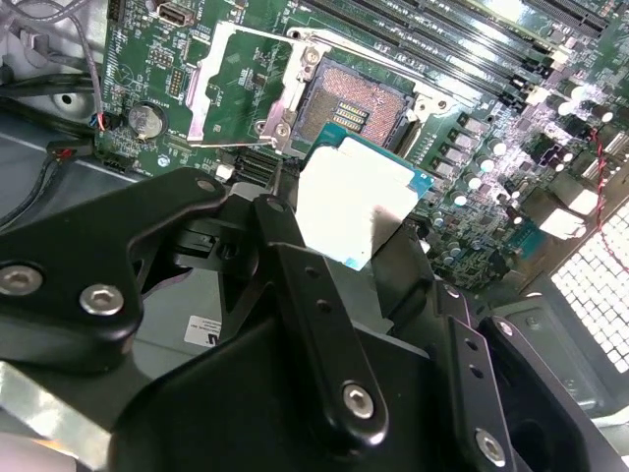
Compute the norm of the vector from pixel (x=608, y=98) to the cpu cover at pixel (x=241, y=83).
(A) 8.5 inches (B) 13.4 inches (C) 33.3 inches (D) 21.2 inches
A

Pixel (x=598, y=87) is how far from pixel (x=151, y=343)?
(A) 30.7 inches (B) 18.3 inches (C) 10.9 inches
C

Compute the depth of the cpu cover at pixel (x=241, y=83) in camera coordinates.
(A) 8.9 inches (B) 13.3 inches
A

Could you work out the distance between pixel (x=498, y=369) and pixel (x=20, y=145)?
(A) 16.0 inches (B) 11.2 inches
B

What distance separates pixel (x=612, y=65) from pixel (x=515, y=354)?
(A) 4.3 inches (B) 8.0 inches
B

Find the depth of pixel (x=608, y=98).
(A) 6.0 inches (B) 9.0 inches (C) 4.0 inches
B

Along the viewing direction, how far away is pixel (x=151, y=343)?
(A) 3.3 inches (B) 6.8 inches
B

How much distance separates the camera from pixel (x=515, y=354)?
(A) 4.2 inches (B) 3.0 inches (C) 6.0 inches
A

